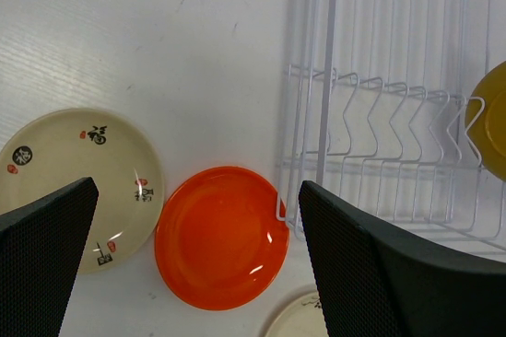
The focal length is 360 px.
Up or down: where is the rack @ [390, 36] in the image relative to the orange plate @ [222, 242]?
up
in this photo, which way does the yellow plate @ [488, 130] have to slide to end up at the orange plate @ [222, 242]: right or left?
left
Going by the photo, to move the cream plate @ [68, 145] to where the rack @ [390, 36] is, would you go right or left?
right
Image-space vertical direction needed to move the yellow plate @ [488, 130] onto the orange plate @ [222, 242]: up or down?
down
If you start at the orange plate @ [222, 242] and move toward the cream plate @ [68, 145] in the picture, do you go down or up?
up
